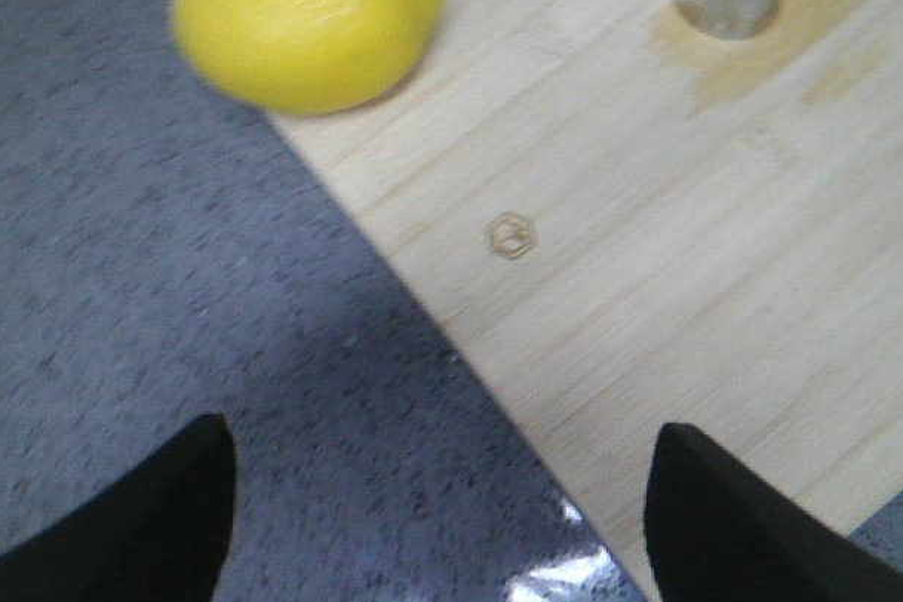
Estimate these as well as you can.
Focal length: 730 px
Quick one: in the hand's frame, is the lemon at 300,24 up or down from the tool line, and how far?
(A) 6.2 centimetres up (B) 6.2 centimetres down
A
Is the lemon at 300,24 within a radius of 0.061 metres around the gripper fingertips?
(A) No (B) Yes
A
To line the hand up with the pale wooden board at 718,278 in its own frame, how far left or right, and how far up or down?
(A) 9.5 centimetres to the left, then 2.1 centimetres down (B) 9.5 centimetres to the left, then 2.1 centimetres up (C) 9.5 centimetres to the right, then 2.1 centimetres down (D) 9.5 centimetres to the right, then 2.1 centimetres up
C
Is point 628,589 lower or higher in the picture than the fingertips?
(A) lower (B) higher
A
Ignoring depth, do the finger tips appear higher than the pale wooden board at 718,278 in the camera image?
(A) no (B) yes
A
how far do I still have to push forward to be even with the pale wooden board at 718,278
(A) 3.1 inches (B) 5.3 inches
B
